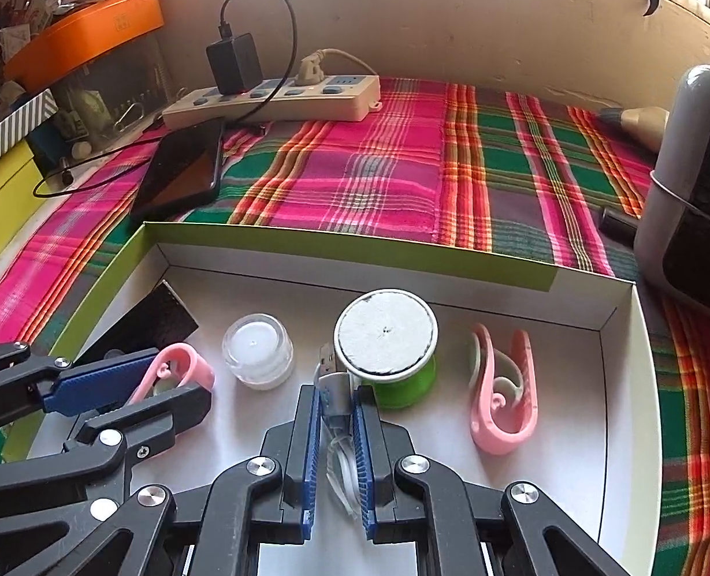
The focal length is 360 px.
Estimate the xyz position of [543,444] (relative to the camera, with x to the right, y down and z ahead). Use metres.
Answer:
(0.073, 0.058, 0.112)

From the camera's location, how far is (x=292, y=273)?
167 mm

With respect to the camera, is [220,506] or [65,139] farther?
[65,139]

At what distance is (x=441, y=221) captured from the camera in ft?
0.646

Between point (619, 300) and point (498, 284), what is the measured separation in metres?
0.057

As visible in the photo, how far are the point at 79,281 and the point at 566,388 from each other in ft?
0.978

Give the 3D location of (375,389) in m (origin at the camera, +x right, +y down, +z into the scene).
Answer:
(0.008, 0.036, 0.123)

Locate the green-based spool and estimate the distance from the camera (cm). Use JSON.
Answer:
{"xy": [386, 340], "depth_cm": 11.0}

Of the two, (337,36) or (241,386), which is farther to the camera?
(337,36)

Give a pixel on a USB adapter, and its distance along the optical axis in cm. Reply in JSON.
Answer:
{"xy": [331, 382], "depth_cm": 11.6}

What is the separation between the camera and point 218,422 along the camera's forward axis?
0.425 ft

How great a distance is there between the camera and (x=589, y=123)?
298 millimetres

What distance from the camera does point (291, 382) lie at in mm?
139

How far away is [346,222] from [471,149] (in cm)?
13.1

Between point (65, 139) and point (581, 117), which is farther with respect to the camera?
point (65, 139)

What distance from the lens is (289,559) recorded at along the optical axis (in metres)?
0.094

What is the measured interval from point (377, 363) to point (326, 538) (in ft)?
0.211

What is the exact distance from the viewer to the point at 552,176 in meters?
0.227

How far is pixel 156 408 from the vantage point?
0.334ft
